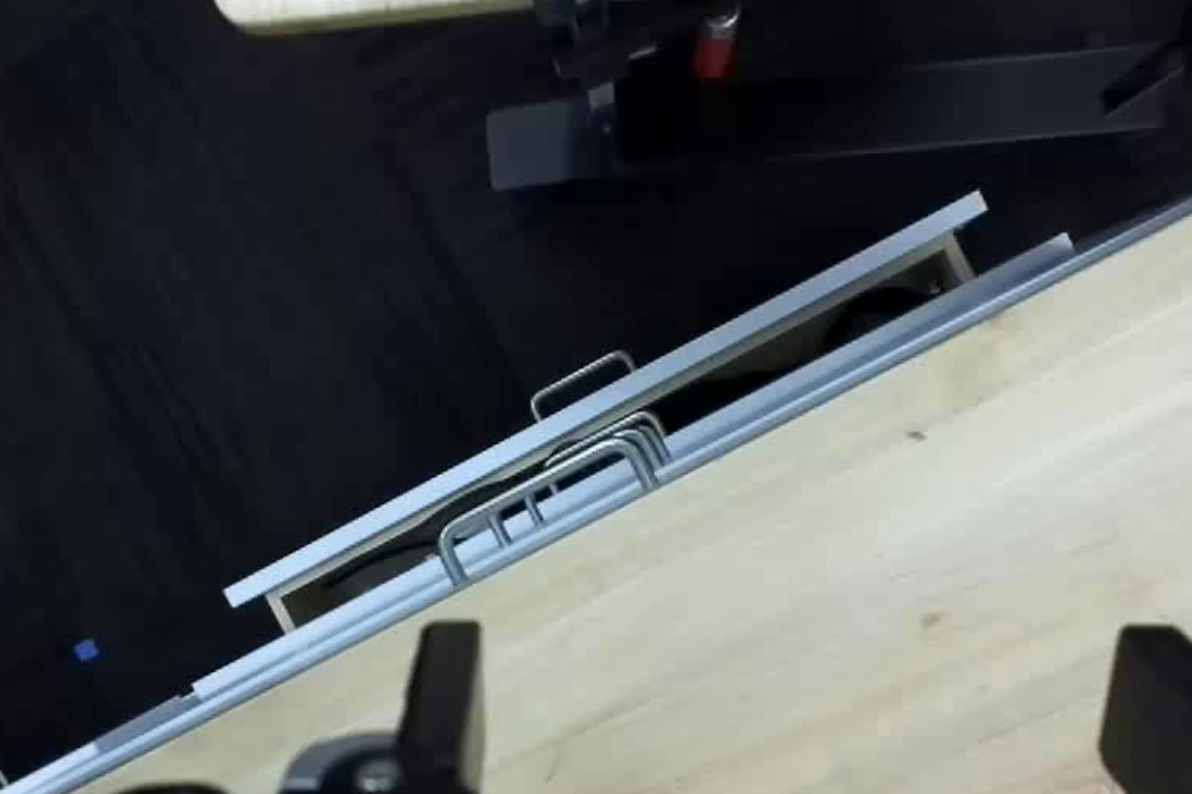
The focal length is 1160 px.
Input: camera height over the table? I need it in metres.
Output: 0.42 m
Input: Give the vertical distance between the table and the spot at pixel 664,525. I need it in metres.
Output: 0.00 m
